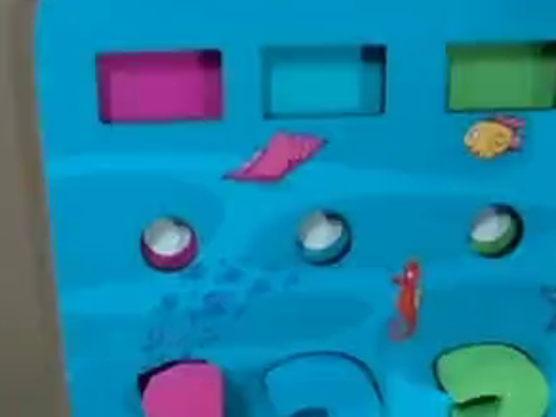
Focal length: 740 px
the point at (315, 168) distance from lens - 15.8 centimeters
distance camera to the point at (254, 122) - 15.5 centimeters
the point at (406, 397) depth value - 17.2 centimeters
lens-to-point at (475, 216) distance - 16.5 centimeters
